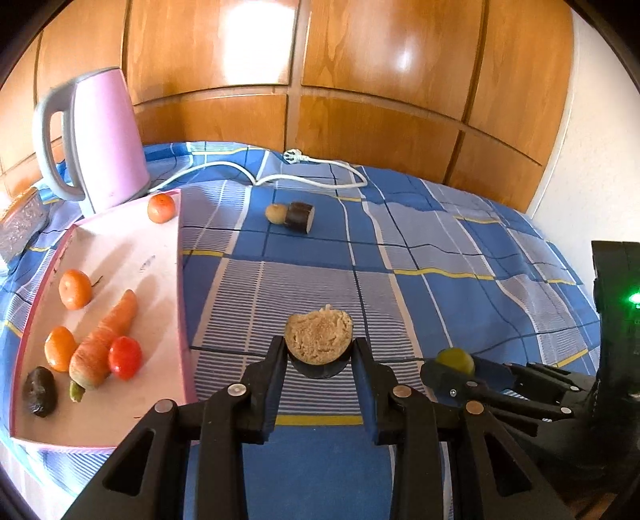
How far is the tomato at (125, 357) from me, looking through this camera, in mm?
Roughly 122mm from the viewpoint.

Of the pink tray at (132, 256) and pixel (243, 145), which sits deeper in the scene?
Pixel (243, 145) is deeper.

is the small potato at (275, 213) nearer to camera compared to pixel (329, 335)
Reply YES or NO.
NO.

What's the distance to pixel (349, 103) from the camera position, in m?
Its depth is about 0.39m.

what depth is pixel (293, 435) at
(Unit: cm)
Somewhere near 13cm.

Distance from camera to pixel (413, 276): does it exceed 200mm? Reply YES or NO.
YES.

